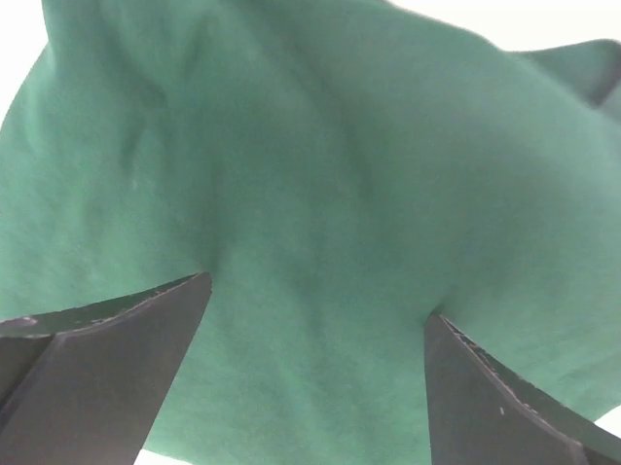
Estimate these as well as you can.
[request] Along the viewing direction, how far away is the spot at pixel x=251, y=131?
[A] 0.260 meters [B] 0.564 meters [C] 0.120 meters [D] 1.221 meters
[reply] C
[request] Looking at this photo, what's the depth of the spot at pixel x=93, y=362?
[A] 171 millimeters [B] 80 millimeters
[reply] B
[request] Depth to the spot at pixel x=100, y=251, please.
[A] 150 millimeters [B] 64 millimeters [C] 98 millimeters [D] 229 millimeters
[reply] A
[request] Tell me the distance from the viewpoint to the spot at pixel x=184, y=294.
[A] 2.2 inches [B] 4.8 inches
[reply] B
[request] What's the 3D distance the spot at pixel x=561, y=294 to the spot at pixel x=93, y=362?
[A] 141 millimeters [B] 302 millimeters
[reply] A
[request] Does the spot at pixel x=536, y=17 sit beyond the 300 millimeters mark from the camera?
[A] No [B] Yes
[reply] A
